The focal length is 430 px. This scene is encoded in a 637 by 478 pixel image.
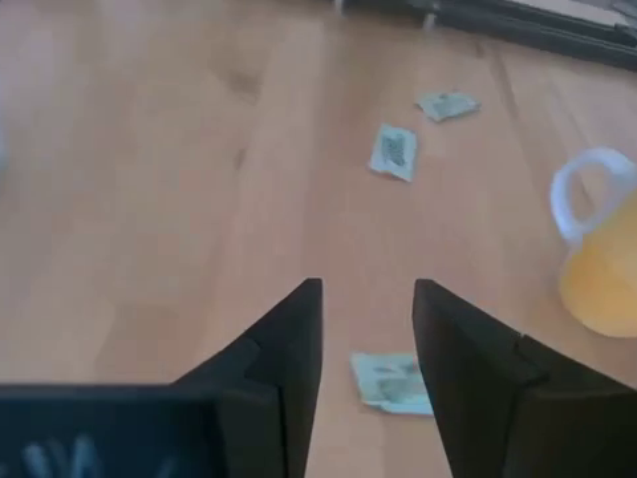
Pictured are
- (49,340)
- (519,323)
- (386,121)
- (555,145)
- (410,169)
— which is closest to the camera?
(49,340)

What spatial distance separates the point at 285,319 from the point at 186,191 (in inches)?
8.40

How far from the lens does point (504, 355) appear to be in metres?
0.066

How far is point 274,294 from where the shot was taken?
0.242 m

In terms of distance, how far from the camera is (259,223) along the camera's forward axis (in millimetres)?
272

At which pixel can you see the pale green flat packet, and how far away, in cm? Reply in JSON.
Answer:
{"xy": [393, 383], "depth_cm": 22.3}

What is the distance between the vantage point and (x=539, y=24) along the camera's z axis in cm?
54.6

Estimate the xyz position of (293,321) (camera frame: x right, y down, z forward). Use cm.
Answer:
(-0.5, 1.6, 8.1)

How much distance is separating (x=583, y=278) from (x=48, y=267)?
308 millimetres

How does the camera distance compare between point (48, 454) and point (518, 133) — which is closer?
point (48, 454)

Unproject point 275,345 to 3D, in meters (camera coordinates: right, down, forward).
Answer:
(-0.007, 0.018, 0.072)

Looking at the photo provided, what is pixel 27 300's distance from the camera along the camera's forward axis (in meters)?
0.212

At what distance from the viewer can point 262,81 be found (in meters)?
0.369

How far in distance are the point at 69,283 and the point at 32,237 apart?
38 millimetres

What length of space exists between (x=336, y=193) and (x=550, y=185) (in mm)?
194

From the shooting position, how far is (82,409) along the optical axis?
35mm

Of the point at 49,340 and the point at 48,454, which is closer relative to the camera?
the point at 48,454

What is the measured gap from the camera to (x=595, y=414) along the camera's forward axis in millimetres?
42
